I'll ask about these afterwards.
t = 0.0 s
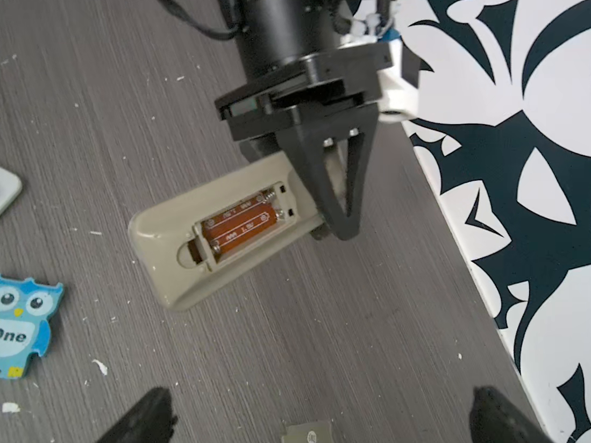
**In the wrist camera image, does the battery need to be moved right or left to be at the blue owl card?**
Left.

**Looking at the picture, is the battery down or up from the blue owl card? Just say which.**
Up.

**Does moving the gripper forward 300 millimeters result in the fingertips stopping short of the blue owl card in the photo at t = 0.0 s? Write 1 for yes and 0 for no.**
0

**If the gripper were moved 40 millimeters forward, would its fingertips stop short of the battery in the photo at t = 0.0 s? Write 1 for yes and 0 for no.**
1

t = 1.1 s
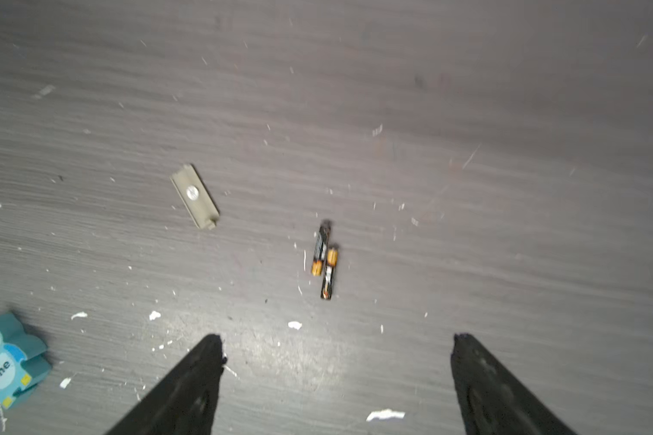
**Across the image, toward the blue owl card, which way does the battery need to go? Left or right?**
Left.

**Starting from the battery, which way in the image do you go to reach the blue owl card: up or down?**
Down.

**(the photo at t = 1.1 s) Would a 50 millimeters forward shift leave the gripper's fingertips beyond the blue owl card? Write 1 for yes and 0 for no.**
0

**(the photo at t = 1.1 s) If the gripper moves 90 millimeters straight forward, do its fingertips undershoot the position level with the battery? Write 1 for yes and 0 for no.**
1

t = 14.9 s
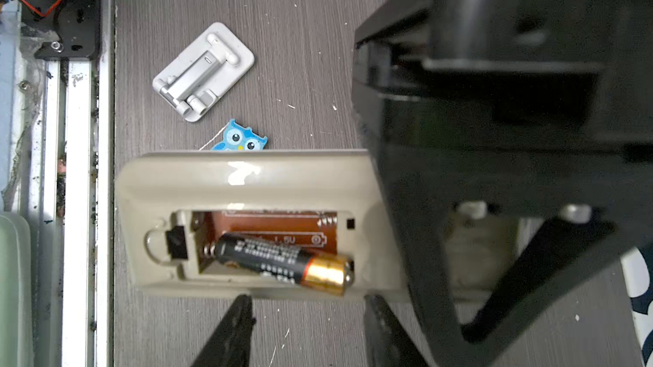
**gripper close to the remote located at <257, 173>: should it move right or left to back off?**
Right.

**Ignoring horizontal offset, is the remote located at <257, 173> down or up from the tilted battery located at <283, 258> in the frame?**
Up.

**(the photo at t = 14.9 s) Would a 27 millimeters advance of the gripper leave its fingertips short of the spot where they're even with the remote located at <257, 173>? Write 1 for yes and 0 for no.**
0

